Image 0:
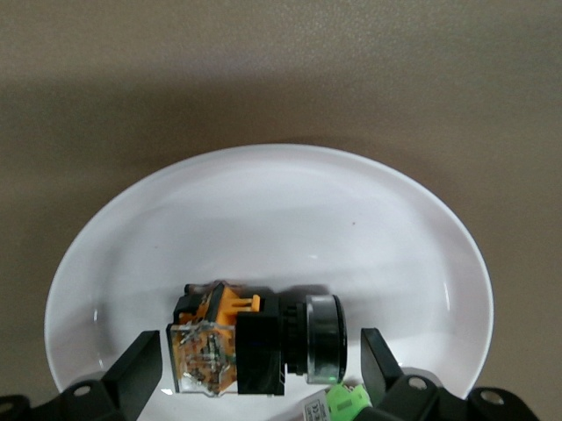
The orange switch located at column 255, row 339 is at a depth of 126 mm.
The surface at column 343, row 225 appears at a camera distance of 141 mm.
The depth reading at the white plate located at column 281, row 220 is 138 mm.
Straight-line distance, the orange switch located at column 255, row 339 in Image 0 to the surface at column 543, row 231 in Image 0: 135 mm.
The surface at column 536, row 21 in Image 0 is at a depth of 118 mm.
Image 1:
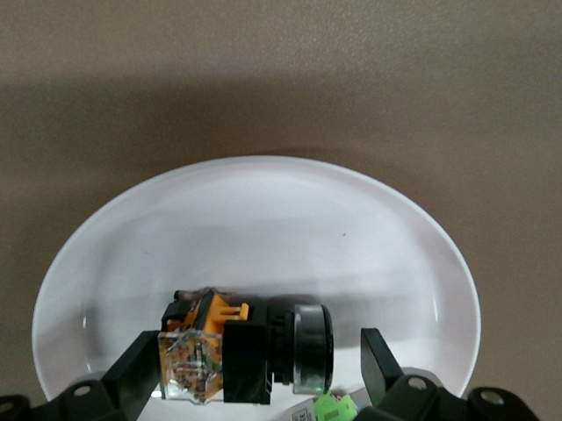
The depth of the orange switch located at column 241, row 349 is 126 mm.
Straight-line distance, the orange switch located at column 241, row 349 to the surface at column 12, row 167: 109 mm.
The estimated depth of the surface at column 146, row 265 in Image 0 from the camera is 142 mm.
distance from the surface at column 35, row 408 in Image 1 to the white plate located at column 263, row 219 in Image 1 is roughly 95 mm
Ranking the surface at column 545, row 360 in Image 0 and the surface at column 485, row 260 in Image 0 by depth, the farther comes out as the surface at column 545, row 360 in Image 0.
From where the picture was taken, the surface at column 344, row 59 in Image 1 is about 119 mm away.
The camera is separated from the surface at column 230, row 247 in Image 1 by 141 mm.
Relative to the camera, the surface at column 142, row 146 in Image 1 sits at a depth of 126 mm.
